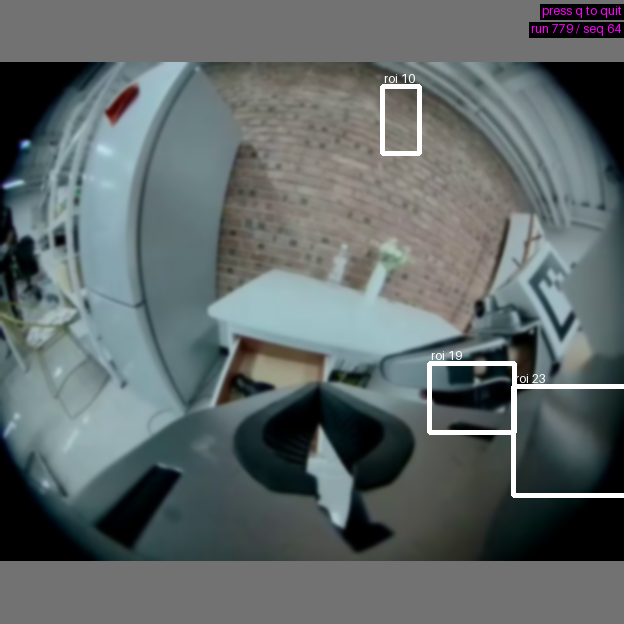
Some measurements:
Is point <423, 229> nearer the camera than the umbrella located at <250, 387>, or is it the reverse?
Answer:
The umbrella located at <250, 387>.
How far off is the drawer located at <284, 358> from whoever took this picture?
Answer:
Approx. 503 millimetres.
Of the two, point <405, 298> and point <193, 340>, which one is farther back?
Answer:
Point <405, 298>.
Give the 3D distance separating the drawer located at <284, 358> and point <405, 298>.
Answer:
Approx. 878 millimetres.
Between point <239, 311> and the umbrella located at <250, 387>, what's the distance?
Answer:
Approx. 222 millimetres.
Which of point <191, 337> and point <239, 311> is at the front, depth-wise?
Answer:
Point <239, 311>.
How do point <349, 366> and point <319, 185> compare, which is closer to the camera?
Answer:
Point <319, 185>.
